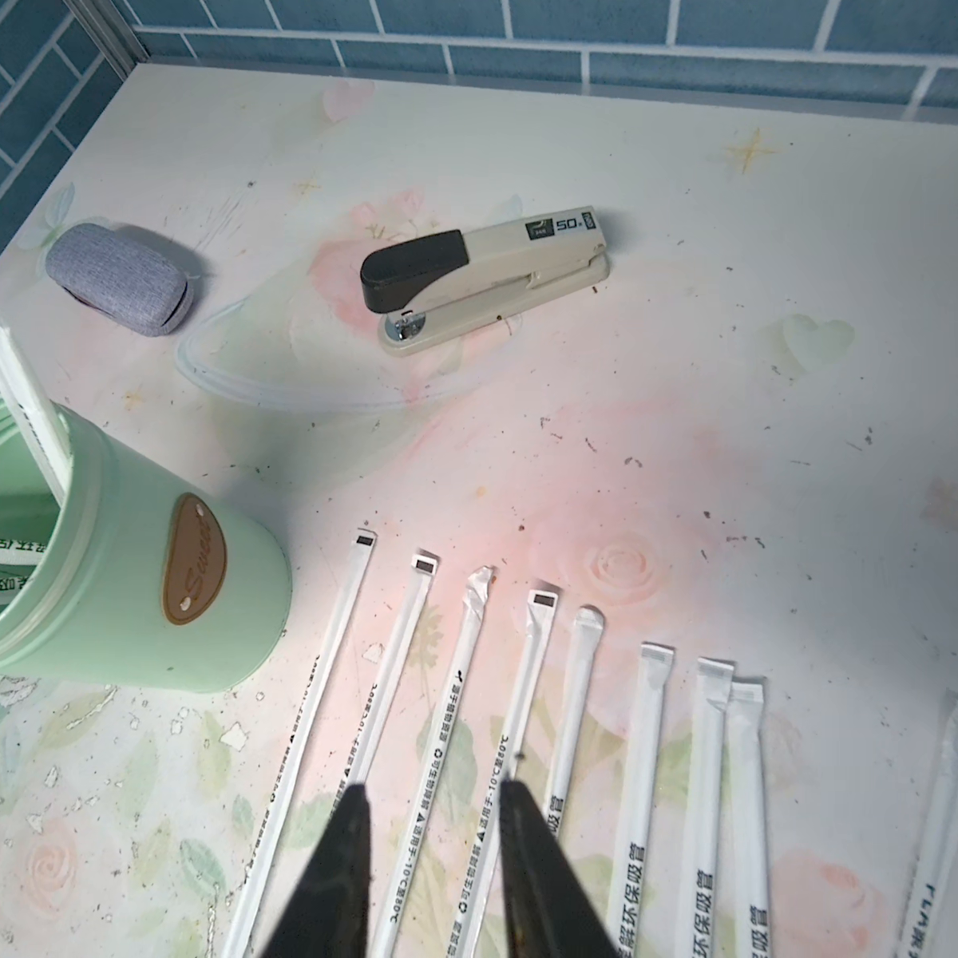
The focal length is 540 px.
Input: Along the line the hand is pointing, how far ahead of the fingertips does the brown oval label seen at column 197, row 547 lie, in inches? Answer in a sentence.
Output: Along the gripper's pointing direction, the brown oval label seen at column 197, row 547 lies ahead of the fingertips by 6.1 in.
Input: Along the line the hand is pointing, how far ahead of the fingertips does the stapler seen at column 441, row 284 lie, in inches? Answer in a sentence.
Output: Along the gripper's pointing direction, the stapler seen at column 441, row 284 lies ahead of the fingertips by 11.2 in.
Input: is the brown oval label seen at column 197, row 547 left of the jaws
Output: Yes.
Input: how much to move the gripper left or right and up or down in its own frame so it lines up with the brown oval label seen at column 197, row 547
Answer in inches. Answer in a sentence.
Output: The sideways and vertical offset from the gripper's axis to the brown oval label seen at column 197, row 547 is 4.2 in left and 1.8 in down.
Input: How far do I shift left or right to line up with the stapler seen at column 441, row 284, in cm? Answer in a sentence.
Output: The horizontal offset in the image from the tool tip to the stapler seen at column 441, row 284 is 1.1 cm right.
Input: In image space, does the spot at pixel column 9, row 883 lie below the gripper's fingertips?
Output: Yes.
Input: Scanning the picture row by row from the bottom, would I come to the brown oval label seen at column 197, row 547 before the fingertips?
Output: No.
